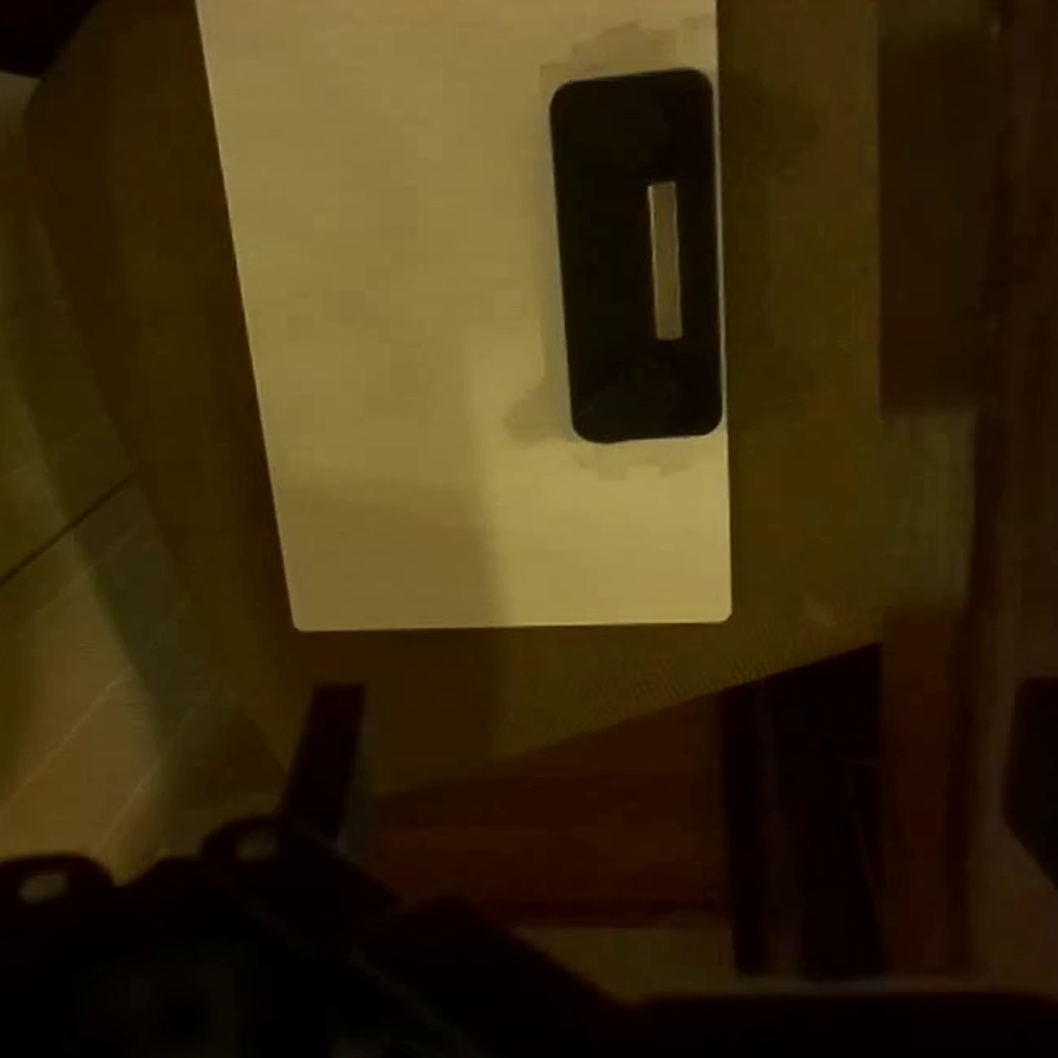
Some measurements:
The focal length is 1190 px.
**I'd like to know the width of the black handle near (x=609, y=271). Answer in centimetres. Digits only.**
6.0

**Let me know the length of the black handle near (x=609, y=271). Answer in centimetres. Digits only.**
13.2

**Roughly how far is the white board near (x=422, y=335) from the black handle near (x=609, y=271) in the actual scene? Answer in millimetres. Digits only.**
82

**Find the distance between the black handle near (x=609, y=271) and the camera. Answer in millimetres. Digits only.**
454

